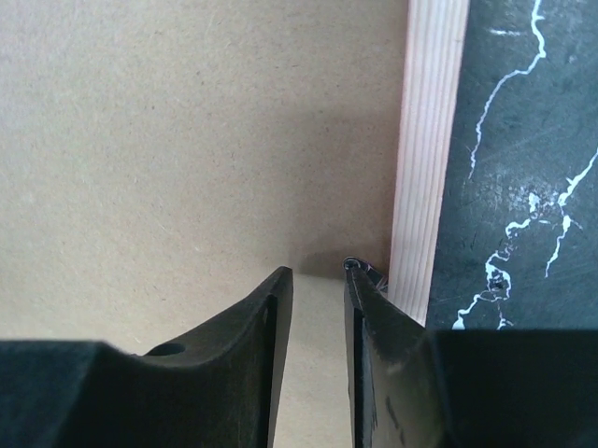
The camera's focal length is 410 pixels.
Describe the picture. A black gripper is over a flat brown panel with a pale wooden strip along its edge, beside a dark surface with white veins.
What distance separates the board at (155, 131) from the camera in inches? Answer in JSON. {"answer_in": 6.0}
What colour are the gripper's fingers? The gripper's fingers are black.
Estimate how far from the lens the surface at (214, 429) is. Measure in inches. Answer in JSON. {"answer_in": 2.4}
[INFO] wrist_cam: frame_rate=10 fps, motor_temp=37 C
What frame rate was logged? The logged frame rate was 10 fps.
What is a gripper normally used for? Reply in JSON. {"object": "gripper", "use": "grasping and holding objects"}
